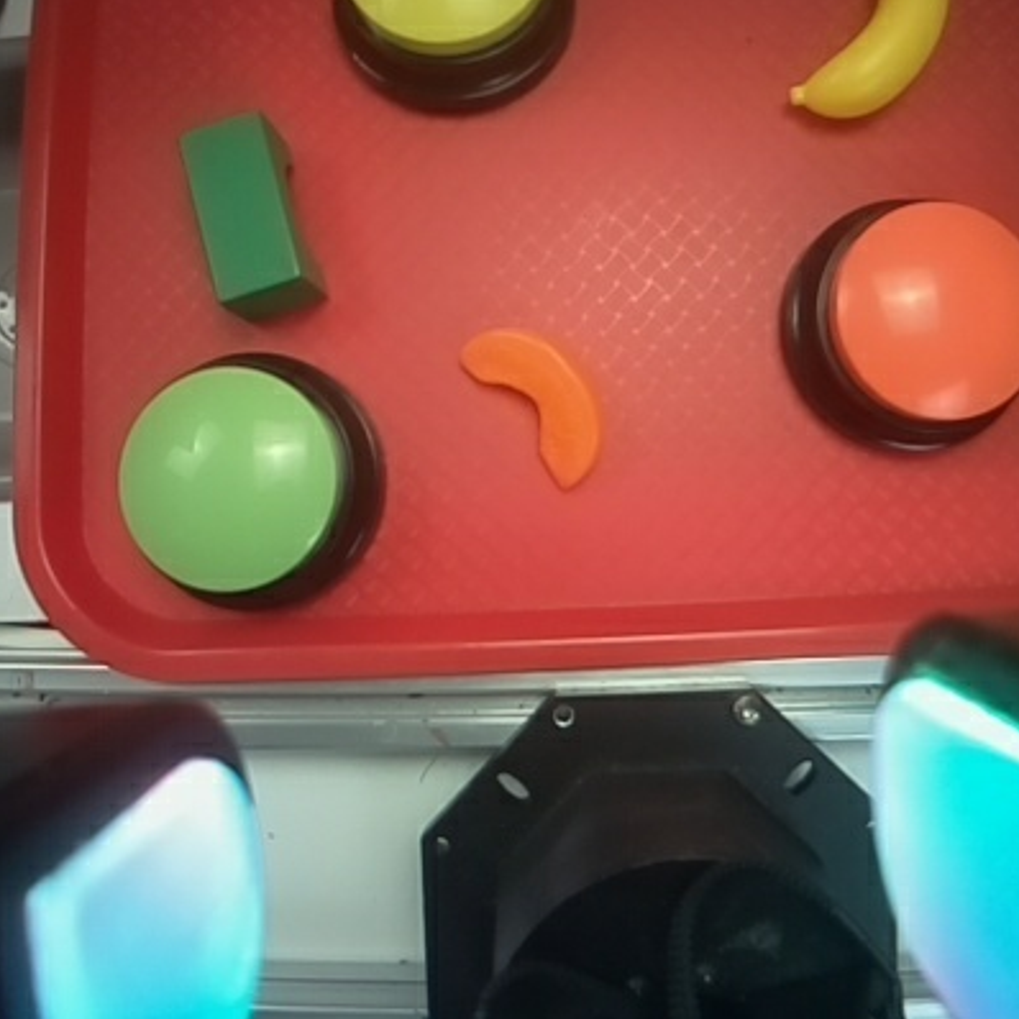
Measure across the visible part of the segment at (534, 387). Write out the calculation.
Real size ~ 5.8 cm
Edges: (490, 331), (595, 463)
Size in the image = sqrt((595 - 490)**2 + (463 - 331)**2) = 169 px
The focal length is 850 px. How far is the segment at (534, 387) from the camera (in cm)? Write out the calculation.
Depth = focal length * real size / size in the image = 850 * 5.8 / 169 = 29.2 cm
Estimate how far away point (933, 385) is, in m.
0.26
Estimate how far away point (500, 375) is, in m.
0.29
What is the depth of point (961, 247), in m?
0.27
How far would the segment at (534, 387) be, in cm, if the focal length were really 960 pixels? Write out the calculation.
Depth = focal length * real size / size in the image = 960 * 5.8 / 169 = 32.9 cm
